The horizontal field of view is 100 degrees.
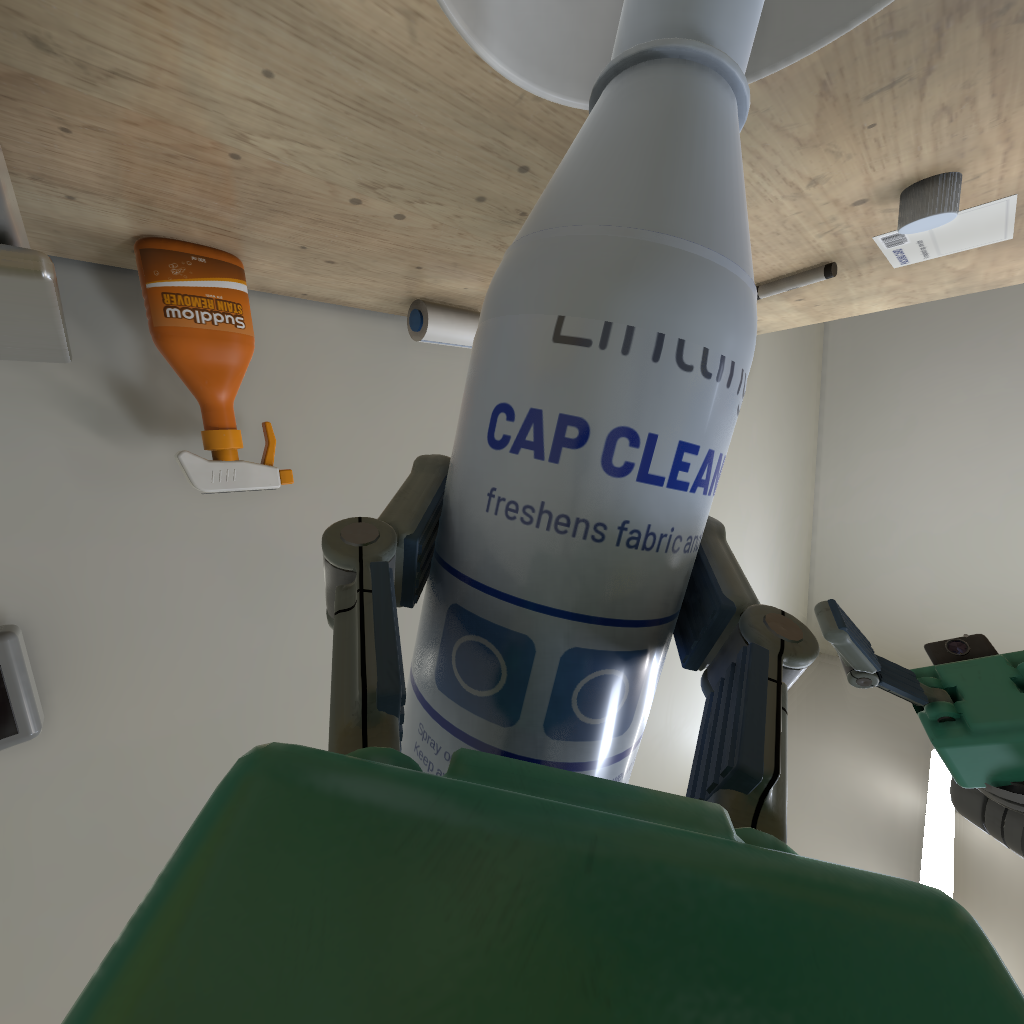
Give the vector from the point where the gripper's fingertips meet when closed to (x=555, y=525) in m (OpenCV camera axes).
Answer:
(-0.006, -0.003, -0.041)

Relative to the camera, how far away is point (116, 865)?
1.502ft

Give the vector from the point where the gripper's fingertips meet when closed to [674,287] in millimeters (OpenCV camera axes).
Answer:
(15, -47, -48)

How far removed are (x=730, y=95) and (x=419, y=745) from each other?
0.162 meters

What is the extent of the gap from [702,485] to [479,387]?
0.053m

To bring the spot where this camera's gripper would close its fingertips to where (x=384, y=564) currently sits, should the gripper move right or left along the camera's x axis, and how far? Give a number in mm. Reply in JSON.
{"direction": "left", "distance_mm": 39}

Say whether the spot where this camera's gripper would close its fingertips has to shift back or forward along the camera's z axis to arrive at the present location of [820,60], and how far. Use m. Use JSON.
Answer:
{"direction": "forward", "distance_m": 0.101}

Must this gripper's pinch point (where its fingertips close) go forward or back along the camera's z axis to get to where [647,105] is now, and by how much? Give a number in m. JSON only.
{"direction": "back", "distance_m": 0.040}

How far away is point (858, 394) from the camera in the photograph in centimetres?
239.7

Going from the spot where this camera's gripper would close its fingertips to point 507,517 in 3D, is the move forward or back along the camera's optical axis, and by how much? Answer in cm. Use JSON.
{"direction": "back", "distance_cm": 3.7}

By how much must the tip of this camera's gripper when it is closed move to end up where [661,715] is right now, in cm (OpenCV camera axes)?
(46.2, 64.3, 124.0)

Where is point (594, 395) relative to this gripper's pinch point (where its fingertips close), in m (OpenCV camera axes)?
(0.001, -0.028, -0.045)

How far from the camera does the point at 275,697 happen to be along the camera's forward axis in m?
0.556

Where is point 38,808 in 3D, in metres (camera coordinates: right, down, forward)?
(-0.457, 0.286, 0.414)

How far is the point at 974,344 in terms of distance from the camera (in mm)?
2061

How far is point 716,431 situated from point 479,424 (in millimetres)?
50

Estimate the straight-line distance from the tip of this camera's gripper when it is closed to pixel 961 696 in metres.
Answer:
0.299

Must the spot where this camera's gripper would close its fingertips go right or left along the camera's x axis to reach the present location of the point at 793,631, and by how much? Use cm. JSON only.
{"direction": "right", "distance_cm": 4.4}

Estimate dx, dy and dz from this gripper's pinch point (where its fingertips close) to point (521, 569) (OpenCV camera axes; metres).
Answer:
(-0.012, 0.006, -0.038)

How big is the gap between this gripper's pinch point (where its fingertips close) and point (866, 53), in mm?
316
